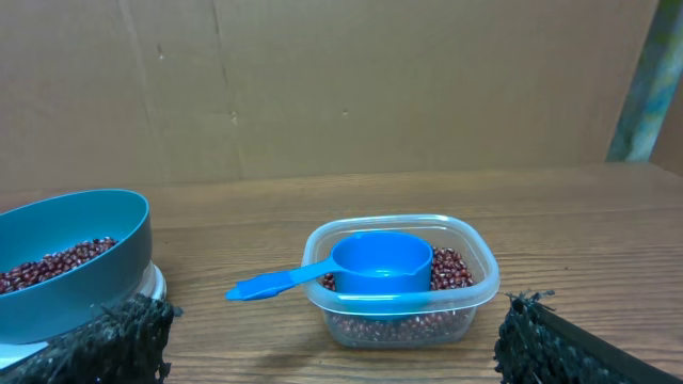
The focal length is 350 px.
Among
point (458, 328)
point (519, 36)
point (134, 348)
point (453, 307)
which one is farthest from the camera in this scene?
point (519, 36)

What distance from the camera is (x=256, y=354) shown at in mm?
296

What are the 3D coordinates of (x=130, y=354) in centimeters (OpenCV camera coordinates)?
(-4.8, 3.8, 7.9)

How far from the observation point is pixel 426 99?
572 millimetres

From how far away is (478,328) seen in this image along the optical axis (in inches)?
12.10

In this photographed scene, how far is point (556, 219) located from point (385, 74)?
0.327 meters

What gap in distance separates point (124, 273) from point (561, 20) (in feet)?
2.151

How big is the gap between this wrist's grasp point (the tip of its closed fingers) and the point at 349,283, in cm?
17.9

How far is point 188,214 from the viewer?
52.8cm

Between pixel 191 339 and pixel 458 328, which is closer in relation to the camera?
pixel 458 328

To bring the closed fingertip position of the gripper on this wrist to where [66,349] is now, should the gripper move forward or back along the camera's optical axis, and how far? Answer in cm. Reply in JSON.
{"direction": "back", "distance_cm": 3.2}

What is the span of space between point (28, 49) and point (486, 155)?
776 mm

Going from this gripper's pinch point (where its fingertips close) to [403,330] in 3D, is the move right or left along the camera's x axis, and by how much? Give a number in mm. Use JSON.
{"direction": "right", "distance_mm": 52}

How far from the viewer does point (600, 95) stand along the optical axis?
1.857 ft

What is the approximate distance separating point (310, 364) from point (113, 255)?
0.594 ft

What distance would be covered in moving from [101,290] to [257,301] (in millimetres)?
137

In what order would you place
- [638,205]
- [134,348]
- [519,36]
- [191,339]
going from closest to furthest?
[134,348] < [191,339] < [638,205] < [519,36]

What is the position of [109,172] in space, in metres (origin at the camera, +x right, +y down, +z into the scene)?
(-0.423, -0.033, 0.634)

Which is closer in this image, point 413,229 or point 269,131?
point 413,229

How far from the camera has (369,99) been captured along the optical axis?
1.883 feet

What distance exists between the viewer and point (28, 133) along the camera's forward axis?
0.606m

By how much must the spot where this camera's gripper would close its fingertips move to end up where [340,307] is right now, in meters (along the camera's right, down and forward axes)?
(0.002, 0.051, 0.159)

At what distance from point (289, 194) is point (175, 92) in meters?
0.255

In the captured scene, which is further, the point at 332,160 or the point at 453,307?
the point at 332,160

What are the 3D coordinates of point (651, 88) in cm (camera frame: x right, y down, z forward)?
(51.2, -16.7, 56.1)

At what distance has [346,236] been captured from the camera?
1.124 ft

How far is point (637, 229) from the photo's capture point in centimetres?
42.7
